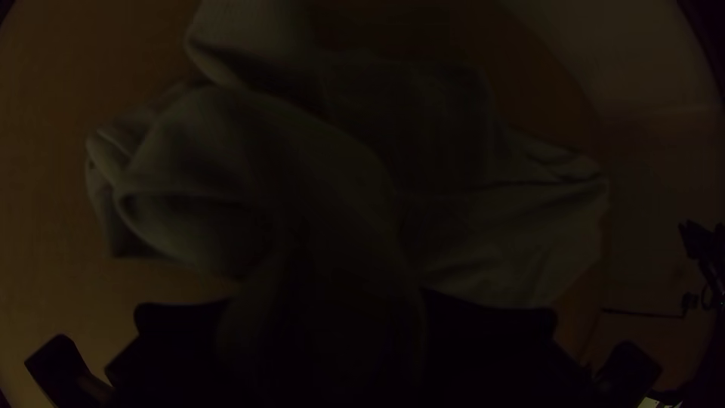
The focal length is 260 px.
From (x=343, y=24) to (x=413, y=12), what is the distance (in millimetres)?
69

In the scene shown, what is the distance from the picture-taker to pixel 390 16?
0.143 m

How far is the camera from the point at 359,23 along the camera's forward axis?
0.134 meters

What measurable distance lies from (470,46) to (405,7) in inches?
2.73

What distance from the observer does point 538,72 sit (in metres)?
0.234

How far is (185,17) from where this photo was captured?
0.303ft

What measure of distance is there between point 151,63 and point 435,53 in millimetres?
179

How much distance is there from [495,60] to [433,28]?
0.082 metres

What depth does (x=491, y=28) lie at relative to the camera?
0.642 ft

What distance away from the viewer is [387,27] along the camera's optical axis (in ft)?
0.466

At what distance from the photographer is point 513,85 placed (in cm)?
20.0

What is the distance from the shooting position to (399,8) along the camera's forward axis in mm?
147

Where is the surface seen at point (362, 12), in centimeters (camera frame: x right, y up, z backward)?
(1.1, 12.7, -13.5)

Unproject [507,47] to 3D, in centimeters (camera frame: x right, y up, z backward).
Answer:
(17.8, 17.6, -20.5)

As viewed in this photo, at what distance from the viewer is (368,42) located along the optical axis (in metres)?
0.139

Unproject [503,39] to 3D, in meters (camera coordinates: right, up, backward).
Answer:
(0.173, 0.184, -0.203)

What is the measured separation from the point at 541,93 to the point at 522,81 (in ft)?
0.174
